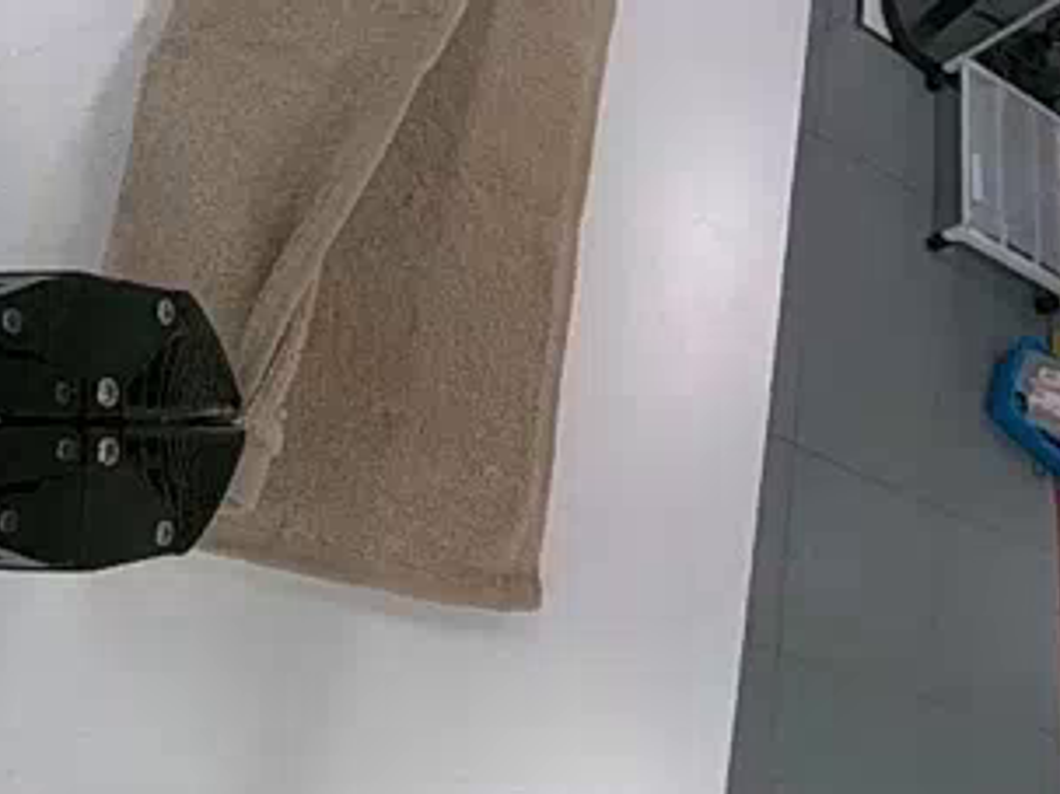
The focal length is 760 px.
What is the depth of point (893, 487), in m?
1.559
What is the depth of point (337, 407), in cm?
31.5
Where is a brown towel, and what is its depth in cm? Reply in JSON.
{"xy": [299, 208], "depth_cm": 30.7}
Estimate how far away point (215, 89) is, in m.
0.317
